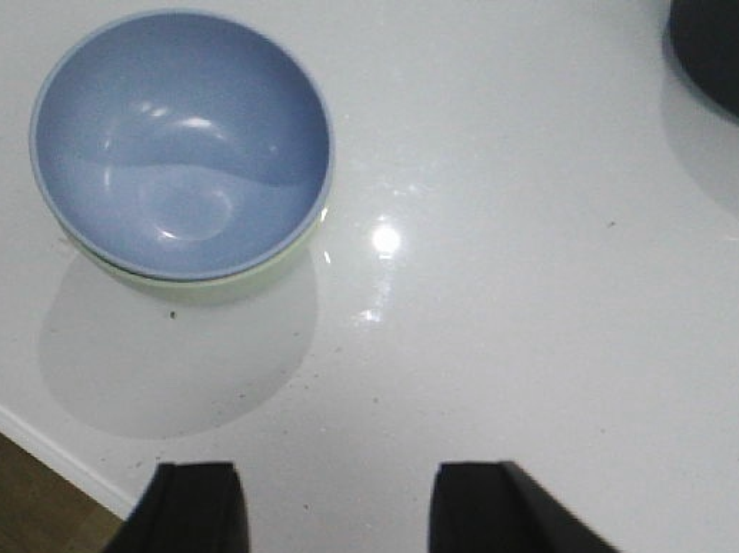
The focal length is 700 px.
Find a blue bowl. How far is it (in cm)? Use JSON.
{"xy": [180, 139], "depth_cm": 37.4}
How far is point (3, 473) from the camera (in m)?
1.123
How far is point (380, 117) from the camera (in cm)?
42.4
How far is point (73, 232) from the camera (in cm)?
29.8
